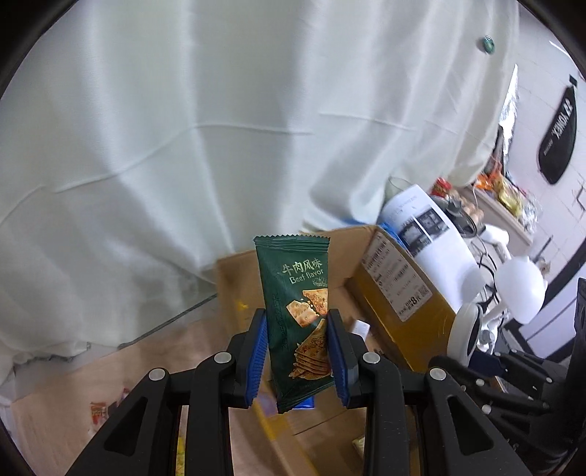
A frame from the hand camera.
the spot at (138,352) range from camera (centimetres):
29.4
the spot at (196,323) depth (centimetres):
35.5
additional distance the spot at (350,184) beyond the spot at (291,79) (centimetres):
22.6
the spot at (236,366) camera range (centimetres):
7.4
